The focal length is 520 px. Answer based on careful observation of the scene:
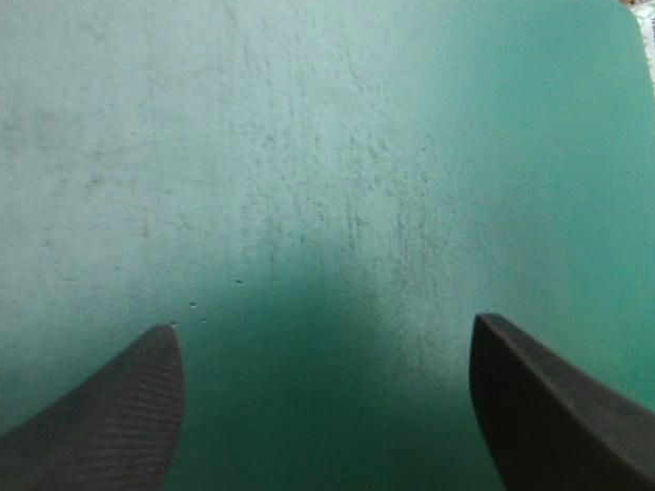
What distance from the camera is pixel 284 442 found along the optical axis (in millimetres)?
296

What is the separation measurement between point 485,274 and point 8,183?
0.364 meters

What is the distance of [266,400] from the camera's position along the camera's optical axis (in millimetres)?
295

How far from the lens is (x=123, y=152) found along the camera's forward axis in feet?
0.885

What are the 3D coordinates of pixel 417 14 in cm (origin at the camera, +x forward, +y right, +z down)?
(47.8, 8.4, -21.5)

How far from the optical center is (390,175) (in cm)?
40.6

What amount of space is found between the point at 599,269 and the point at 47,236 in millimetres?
572

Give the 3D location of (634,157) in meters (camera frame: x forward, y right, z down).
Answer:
(0.762, 0.444, -0.129)

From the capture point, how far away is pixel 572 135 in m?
0.639

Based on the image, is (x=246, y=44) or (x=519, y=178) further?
(x=519, y=178)

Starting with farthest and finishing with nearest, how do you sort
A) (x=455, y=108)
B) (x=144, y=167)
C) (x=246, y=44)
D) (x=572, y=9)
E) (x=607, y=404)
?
(x=572, y=9) → (x=455, y=108) → (x=246, y=44) → (x=144, y=167) → (x=607, y=404)

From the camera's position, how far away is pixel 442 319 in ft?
1.338

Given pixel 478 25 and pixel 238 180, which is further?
pixel 478 25

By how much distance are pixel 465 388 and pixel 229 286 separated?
0.215 meters

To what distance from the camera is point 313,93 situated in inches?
14.56

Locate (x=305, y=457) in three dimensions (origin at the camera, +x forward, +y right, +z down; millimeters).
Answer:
(303, -13, 121)

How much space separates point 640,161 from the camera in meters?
0.776

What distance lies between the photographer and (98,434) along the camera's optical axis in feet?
0.263

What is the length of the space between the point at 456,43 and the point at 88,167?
1.278 ft

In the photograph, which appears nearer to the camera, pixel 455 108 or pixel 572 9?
pixel 455 108

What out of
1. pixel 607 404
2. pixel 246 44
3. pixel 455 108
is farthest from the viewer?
pixel 455 108

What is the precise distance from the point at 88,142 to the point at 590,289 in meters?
0.527
